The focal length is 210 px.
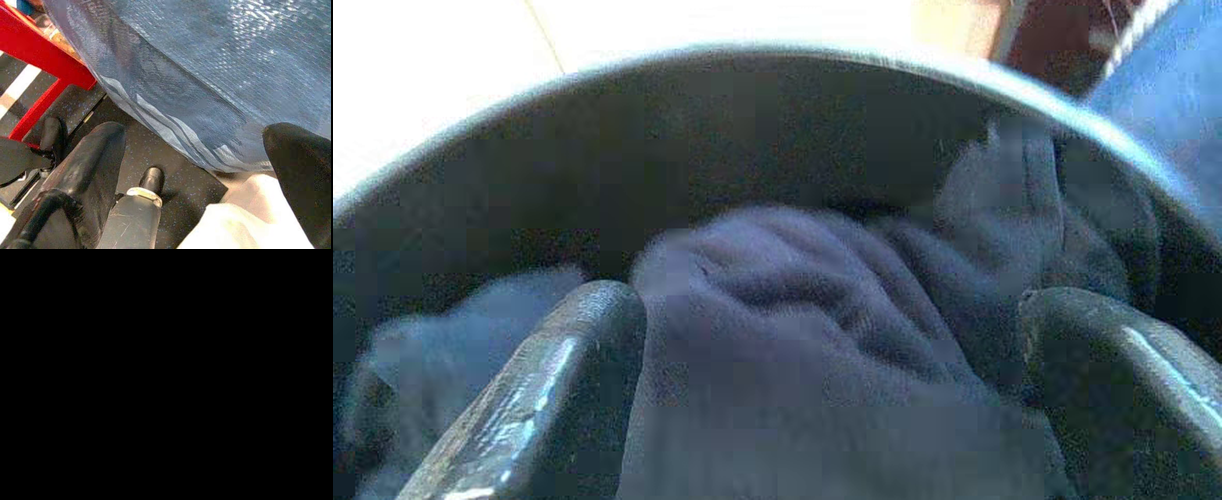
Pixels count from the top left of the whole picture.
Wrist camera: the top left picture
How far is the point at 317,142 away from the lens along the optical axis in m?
0.071

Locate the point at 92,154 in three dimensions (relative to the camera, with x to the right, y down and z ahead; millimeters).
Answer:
(-23, 10, 66)

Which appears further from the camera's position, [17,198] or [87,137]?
[17,198]

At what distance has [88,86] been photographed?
657 mm

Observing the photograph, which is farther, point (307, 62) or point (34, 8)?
point (34, 8)

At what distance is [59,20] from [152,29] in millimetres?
223

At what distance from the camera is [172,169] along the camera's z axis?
651mm

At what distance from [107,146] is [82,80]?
59.7cm

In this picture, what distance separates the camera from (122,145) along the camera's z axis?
3.55 inches

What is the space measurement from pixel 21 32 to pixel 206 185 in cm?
59.5

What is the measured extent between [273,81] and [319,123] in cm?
4.3

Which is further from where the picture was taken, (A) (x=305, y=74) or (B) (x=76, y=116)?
(B) (x=76, y=116)

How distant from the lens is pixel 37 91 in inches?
26.53

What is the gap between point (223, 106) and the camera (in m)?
0.176

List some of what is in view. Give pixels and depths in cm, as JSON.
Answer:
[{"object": "floor", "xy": [171, 156], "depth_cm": 65.2}]

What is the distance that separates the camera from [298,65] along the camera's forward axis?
0.385 ft

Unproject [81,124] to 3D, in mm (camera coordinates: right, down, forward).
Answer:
(-268, 6, 666)

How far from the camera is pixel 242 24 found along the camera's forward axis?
116 millimetres
